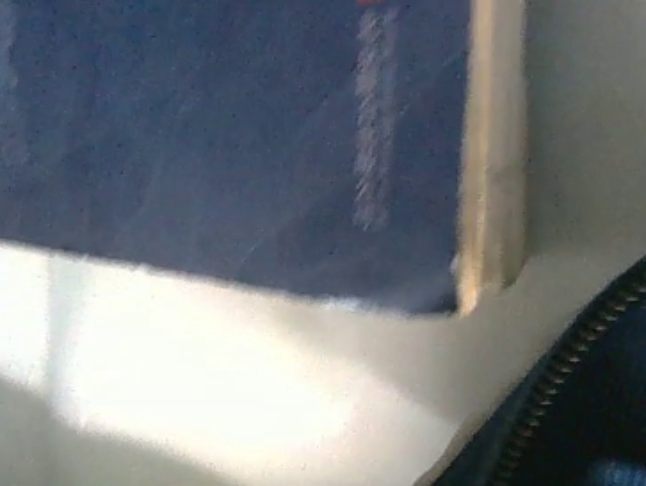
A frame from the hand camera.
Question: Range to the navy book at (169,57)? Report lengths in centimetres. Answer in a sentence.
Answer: The distance between the camera and the navy book at (169,57) comes out to 9.3 centimeters.

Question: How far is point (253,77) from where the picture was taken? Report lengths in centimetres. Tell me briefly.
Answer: From the lens, point (253,77) is about 8.6 centimeters away.

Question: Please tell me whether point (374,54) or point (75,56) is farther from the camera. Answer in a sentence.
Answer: Ranking point (374,54) and point (75,56) by depth, the farther comes out as point (75,56).

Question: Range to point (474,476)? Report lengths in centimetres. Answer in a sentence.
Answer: From the viewpoint of this photo, point (474,476) is 8.9 centimeters away.

